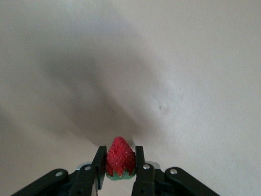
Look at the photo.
**Question:** Grasp planning: width of the strawberry at (x=120, y=158), in centimeters?
**Answer:** Approximately 2.6 cm

**Question:** Measure longest side of the strawberry at (x=120, y=158). Use centimeters.
**Answer:** Approximately 3.9 cm

**Question:** Find the depth of the strawberry at (x=120, y=158). Use centimeters.
**Answer:** Approximately 13.6 cm

